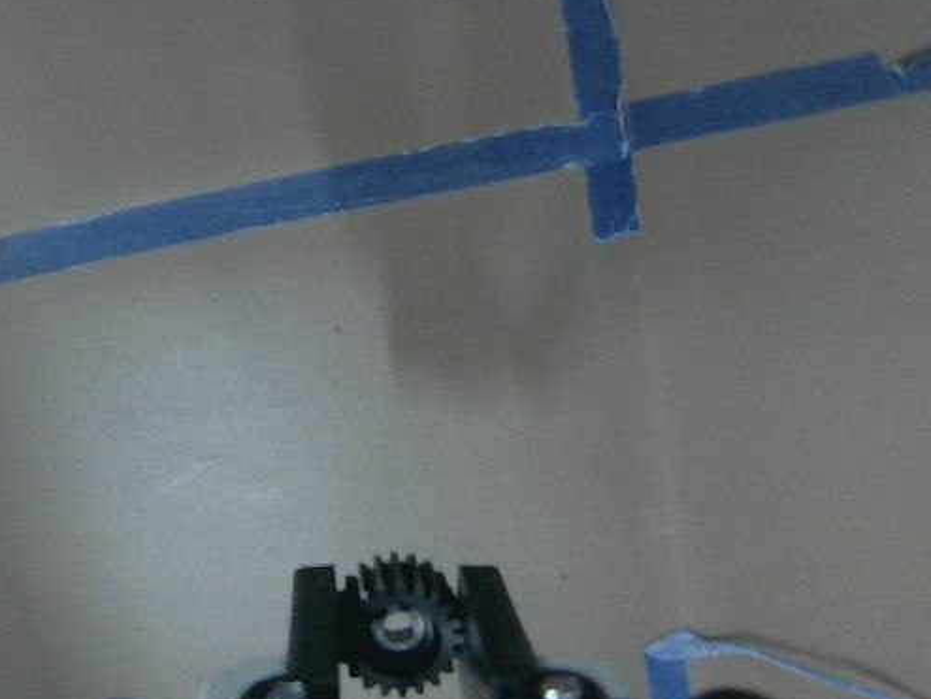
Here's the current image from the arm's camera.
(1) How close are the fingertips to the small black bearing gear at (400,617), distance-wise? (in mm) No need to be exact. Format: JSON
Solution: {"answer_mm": 16}
